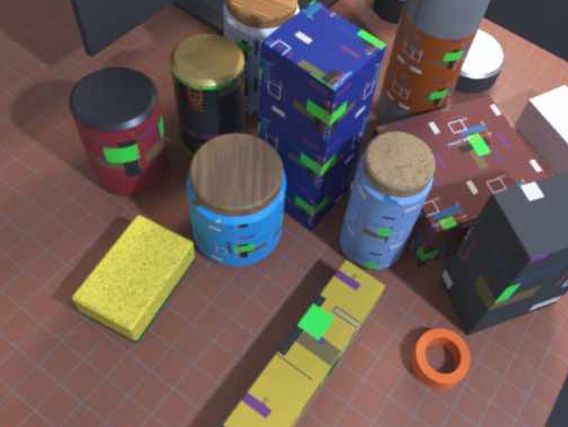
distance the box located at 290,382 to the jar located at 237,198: 151 millimetres
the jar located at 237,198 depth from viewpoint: 506 millimetres
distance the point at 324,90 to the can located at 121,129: 189 millimetres
